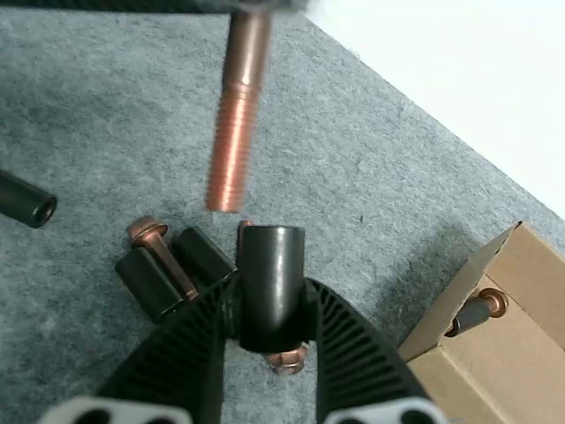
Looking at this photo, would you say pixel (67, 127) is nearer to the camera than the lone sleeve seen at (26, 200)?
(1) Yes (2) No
2
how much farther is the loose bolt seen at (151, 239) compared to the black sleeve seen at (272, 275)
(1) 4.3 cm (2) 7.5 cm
2
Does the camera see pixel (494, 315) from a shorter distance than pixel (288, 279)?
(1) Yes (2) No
2
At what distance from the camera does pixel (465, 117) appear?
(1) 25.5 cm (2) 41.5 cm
2
